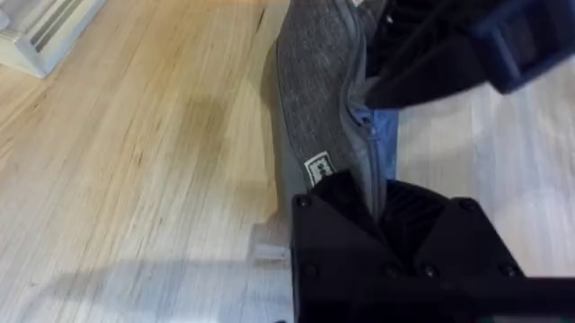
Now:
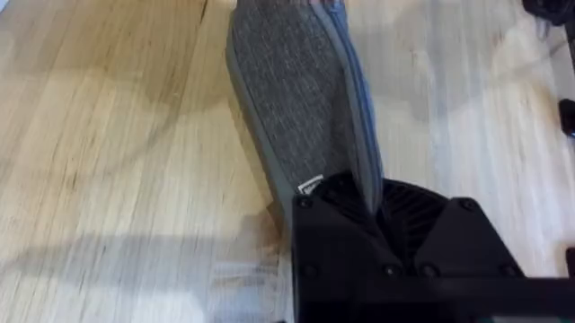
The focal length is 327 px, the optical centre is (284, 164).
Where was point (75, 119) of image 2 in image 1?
[145, 107]
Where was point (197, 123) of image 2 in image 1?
[248, 117]
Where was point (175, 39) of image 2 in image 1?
[234, 44]
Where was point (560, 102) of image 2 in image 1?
out of view
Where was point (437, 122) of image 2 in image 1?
[482, 134]
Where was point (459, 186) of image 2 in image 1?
[503, 194]
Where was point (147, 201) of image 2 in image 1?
[200, 182]
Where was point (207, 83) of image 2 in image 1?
[260, 83]
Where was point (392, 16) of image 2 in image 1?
hidden
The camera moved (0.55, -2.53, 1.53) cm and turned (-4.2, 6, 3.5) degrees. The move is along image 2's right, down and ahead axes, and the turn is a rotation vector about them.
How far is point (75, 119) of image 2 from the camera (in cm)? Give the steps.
In image 1: (145, 107)
Lens distortion: small
Without the rotation = (145, 107) rotated by (4.2, -6, -3.5) degrees = (96, 89)
Parallax in y = 89 - 119 = -30 px
Pixels from centre = 89 - 164 = -75 px
Depth = (focal length * move down - pixels from centre * move ahead) / parallax = (327 * (-2.53) - (-75) * 1.53) / (-30) = (-827.31 - (-114.75)) / (-30) = -712.56 / (-30) = 23.8 cm
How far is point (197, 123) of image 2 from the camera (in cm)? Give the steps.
In image 1: (248, 117)
Lens distortion: small
Without the rotation = (248, 117) rotated by (4.2, -6, -3.5) degrees = (208, 95)
Parallax in y = 95 - 123 = -28 px
Pixels from centre = 95 - 164 = -69 px
Depth = (focal length * move down - pixels from centre * move ahead) / parallax = (327 * (-2.53) - (-69) * 1.53) / (-28) = (-827.31 - (-105.57)) / (-28) = -721.74 / (-28) = 25.8 cm
